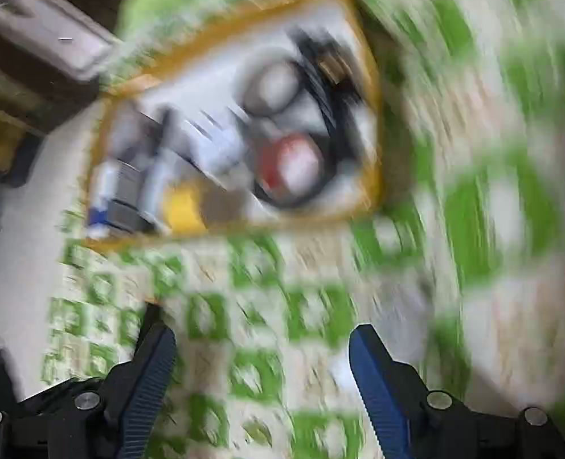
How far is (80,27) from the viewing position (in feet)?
4.019

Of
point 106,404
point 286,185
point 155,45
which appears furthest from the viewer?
point 155,45

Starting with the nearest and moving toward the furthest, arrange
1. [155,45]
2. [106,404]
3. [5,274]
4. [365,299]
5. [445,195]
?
1. [106,404]
2. [445,195]
3. [365,299]
4. [155,45]
5. [5,274]

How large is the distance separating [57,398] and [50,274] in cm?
163.3

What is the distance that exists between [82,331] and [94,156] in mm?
190

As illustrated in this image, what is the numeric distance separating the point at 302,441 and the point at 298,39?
29.0cm

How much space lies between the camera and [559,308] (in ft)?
0.231

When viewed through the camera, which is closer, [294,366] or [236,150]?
[294,366]

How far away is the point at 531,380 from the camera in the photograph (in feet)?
0.237

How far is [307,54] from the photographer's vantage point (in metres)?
0.245

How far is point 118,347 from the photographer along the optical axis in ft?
0.950

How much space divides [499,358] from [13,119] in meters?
3.063

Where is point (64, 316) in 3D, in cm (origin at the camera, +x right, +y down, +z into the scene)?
(-23.8, 9.5, 32.2)

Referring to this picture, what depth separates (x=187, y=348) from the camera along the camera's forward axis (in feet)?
0.837

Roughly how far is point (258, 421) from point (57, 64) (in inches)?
80.56

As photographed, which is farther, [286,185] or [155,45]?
[155,45]

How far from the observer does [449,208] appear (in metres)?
0.115

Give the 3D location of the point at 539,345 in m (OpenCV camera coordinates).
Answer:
(0.071, 0.031, 0.073)

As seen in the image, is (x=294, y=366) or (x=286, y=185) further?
(x=286, y=185)

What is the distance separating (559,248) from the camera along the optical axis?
0.074 m

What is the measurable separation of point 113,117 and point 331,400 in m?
0.365

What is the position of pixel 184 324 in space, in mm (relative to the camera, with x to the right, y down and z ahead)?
(-77, 76, 263)

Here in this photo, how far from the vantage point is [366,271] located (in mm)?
197
